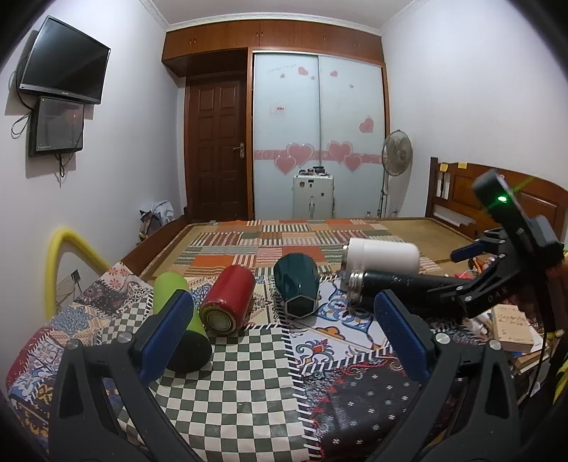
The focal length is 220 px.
What's the distance from my viewpoint to the spot at pixel [291, 309]?
A: 28.7 cm B: 14.5 cm C: 20.4 cm
A
Out of the spot at pixel [185, 361] and the spot at pixel [323, 275], which one is the farther away?
A: the spot at pixel [323, 275] B: the spot at pixel [185, 361]
A
So how far away from us is the spot at pixel [252, 324] in this picture?
A: 16.1 cm B: 28.8 cm
B
The spot at pixel [233, 138] is less than 110 cm from camera, true?
A: Yes B: No
B
For this image, determine the depth of the spot at pixel [348, 125].
A: 986.3 cm B: 207.6 cm C: 95.3 cm D: 452.5 cm
B
What's the depth of the spot at pixel [234, 188] in this frame?
A: 148.6 cm B: 277.0 cm
B
